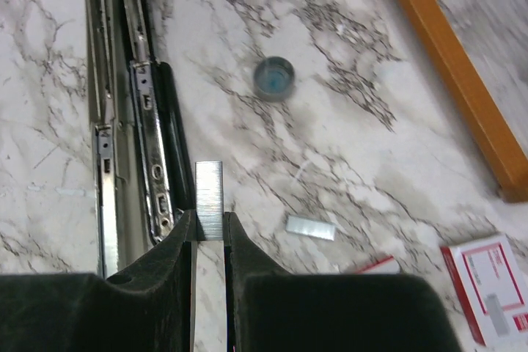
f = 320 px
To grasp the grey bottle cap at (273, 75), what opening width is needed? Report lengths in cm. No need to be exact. Roughly 3 cm.
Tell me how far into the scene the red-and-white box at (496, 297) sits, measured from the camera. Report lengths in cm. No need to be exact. Approximately 21 cm.
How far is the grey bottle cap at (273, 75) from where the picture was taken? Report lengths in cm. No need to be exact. About 26 cm from the camera.
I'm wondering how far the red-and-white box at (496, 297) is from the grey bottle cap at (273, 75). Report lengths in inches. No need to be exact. Around 9 in, point to point.
